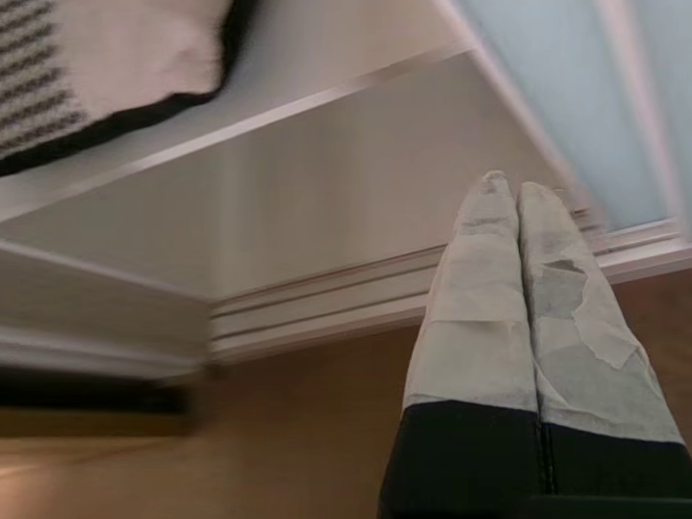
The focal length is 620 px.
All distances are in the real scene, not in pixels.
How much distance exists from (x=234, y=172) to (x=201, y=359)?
35.6cm

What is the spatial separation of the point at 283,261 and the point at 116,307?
27.1cm

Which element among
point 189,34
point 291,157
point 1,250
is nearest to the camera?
point 189,34

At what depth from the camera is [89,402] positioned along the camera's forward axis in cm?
113.4

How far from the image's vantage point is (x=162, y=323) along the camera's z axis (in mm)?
1099

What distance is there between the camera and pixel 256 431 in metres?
1.17

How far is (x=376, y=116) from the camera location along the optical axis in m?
1.10

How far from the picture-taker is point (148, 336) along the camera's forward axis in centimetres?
106.8

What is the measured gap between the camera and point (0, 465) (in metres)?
1.29

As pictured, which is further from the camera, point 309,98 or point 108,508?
point 108,508

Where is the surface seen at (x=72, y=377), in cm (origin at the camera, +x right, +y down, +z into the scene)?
(-44.1, 19.3, 111.3)

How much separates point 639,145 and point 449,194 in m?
0.44

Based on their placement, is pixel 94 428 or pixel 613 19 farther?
pixel 94 428

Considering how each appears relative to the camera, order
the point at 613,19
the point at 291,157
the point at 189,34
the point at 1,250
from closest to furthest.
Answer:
the point at 613,19, the point at 189,34, the point at 1,250, the point at 291,157

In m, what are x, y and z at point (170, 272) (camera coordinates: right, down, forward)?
(-0.290, 0.021, 1.115)

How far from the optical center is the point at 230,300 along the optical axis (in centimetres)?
117.9

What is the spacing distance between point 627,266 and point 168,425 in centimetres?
85.8

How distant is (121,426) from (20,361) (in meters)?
0.22

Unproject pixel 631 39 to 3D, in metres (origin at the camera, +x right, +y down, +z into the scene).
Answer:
(0.176, -0.137, 0.355)

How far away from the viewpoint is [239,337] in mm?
1151

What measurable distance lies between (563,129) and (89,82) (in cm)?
42.9

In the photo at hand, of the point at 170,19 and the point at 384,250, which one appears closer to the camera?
the point at 170,19

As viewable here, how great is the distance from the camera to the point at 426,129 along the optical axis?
104.2cm
